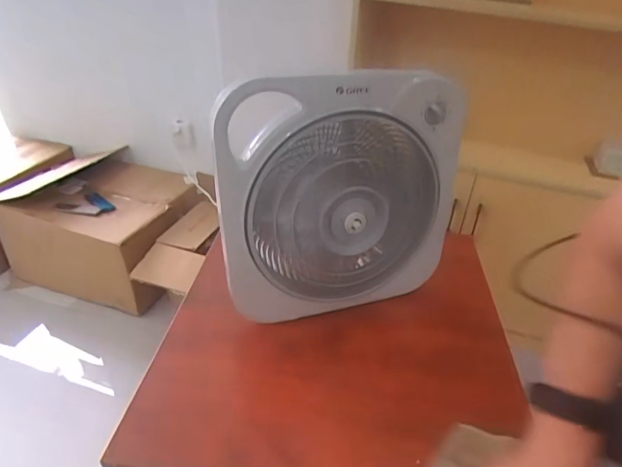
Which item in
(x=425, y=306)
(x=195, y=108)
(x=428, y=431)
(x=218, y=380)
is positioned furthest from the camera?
(x=195, y=108)

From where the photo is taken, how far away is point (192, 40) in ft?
3.75

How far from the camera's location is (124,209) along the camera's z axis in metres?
1.50

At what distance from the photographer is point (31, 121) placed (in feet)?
5.80

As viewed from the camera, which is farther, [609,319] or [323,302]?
[323,302]

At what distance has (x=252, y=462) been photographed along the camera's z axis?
466 millimetres

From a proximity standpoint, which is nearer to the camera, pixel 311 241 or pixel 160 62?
pixel 311 241

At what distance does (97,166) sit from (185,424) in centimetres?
139.8

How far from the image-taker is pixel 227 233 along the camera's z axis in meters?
0.52

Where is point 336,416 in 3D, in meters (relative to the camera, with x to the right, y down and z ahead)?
(0.032, 0.224, 0.511)

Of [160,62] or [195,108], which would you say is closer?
[160,62]

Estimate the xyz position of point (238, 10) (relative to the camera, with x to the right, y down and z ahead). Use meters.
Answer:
(-0.168, -0.531, 1.011)

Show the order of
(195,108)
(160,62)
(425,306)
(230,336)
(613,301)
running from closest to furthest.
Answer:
(613,301) < (230,336) < (425,306) < (160,62) < (195,108)

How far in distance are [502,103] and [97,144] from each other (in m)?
1.58

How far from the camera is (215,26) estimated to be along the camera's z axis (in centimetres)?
108.1

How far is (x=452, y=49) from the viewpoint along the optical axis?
3.582ft

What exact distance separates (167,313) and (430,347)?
1.20 metres

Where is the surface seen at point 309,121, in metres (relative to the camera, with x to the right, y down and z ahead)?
(0.000, -0.132, 0.491)

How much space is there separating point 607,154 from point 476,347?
34.86 inches

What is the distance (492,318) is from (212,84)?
1.16 metres

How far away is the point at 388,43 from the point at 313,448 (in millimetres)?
990

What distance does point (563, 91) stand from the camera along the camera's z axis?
50.18 inches

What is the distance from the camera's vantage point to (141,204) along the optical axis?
1.51 m
